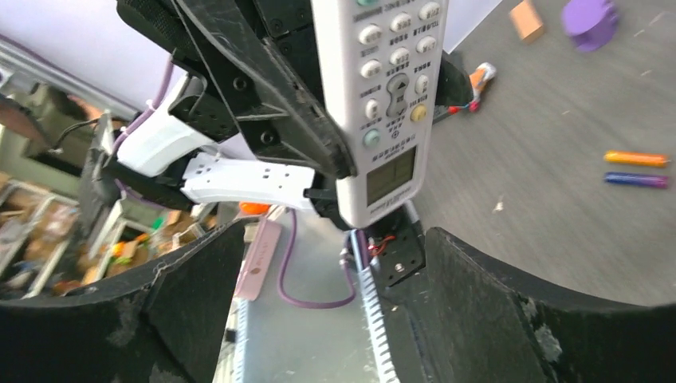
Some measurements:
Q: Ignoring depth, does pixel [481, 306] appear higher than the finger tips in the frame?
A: no
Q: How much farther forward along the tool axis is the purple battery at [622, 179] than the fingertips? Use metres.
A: 0.12 m
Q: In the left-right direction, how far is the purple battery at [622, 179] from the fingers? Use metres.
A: 0.26 m right
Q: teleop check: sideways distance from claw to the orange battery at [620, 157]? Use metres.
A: 0.26 m right
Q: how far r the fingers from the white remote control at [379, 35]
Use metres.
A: 0.08 m
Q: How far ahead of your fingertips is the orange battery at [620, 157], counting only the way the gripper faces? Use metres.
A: 0.14 m
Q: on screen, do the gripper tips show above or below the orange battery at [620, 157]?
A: below
